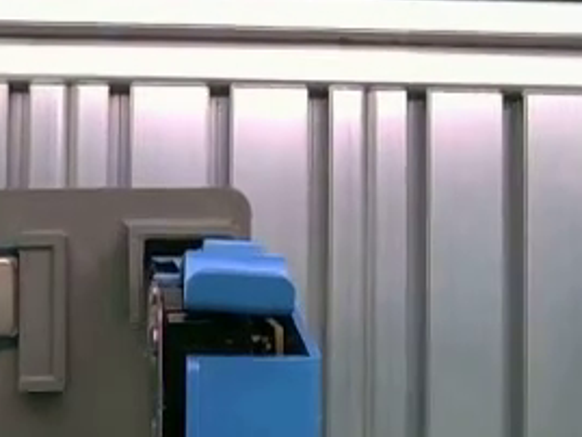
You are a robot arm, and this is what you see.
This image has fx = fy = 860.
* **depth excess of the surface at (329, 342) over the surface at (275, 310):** 21.3 cm
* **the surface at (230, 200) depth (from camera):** 33.2 cm
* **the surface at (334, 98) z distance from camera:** 34.9 cm
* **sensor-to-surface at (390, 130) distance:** 35.3 cm
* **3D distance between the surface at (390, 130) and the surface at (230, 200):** 7.2 cm
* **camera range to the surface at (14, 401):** 31.6 cm
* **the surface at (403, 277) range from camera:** 35.3 cm
